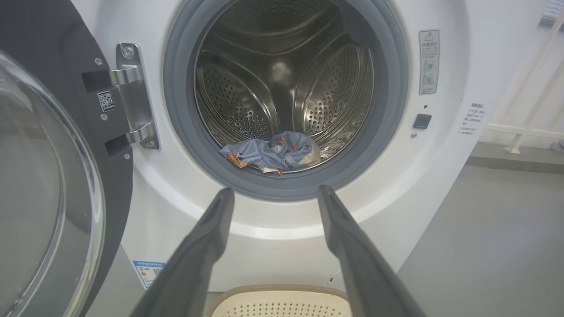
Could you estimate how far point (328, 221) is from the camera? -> about 3.3 in
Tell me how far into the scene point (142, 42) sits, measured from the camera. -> about 9.7 in
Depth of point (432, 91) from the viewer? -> about 11.5 in
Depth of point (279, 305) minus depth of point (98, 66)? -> about 8.8 in
